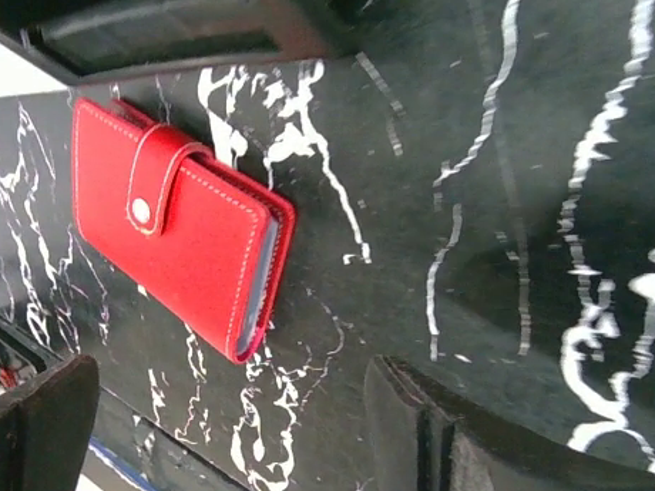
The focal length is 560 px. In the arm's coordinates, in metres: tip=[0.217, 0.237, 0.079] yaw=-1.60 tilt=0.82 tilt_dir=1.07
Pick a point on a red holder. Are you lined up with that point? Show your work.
Red holder: pixel (182, 239)
Going straight down, the gripper lands at: (364, 280)
Gap right in the image: about -0.067 m
Gap up in the image: about 0.001 m
Image right, in the arm's axes = (cos(yaw), sin(yaw)) = (cos(-1.60), sin(-1.60)) = (-0.029, -1.000)
Image up, in the arm's axes = (-sin(yaw), cos(yaw)) = (1.000, -0.029)
Move = gap right * image right + gap up * image up = -0.067 * (-0.029, -1.000) + 0.001 * (1.000, -0.029) = (0.003, 0.067) m
Goal = tip + move = (0.217, 0.237) + (0.003, 0.067) = (0.220, 0.304) m
Distance to move = sqrt(0.003^2 + 0.067^2) = 0.067 m
Lined up (within 0.02 m)? 0.067 >= 0.02, so no
